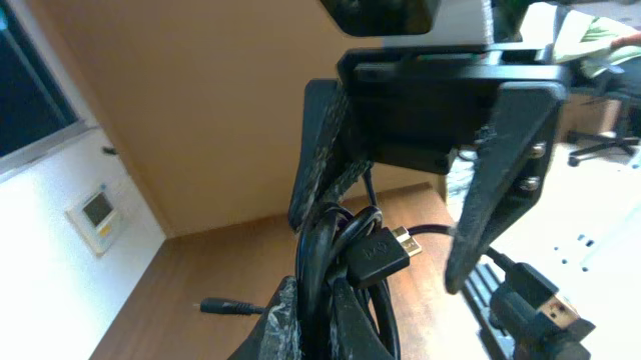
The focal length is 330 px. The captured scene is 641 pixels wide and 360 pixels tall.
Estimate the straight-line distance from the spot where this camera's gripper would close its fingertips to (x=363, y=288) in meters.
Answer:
0.03

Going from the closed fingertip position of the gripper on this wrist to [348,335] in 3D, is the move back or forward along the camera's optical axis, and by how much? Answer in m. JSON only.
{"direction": "back", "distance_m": 0.032}

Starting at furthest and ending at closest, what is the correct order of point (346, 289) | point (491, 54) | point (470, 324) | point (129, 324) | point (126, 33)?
point (126, 33), point (129, 324), point (470, 324), point (491, 54), point (346, 289)

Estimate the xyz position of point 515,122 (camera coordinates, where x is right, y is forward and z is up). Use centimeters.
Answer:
(7.2, 12.0, 2.2)

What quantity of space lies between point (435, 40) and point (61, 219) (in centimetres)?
78.9

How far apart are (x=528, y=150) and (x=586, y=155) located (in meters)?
2.97

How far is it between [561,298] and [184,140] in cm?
85.1

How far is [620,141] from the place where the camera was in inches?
95.92

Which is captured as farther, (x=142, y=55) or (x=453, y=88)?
(x=142, y=55)

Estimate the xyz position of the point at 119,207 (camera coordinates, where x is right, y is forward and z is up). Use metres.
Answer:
(-0.517, 0.828, -0.069)

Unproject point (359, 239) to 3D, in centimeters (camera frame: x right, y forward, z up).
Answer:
(1.4, 11.9, -2.2)

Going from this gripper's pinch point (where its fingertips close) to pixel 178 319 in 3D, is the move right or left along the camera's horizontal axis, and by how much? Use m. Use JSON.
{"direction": "left", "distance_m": 0.302}

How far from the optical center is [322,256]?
0.327ft

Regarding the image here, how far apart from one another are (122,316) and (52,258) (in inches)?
8.13

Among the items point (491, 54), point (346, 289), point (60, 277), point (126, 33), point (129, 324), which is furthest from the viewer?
point (126, 33)

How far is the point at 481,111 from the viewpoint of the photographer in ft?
0.48

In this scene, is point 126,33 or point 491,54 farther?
point 126,33

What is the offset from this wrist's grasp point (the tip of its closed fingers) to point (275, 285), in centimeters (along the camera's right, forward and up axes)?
(-9.7, 61.2, -19.5)

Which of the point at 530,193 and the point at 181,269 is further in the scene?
the point at 181,269

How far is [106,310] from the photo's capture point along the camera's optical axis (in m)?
0.72

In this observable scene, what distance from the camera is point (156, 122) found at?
85.0cm

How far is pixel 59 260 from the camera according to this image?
637 mm

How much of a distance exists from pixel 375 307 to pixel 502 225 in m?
0.07

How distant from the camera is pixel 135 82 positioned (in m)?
0.80

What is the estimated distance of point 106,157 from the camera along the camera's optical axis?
0.83 meters

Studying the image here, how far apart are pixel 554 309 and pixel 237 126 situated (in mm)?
750

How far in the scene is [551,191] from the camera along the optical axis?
214.1 cm
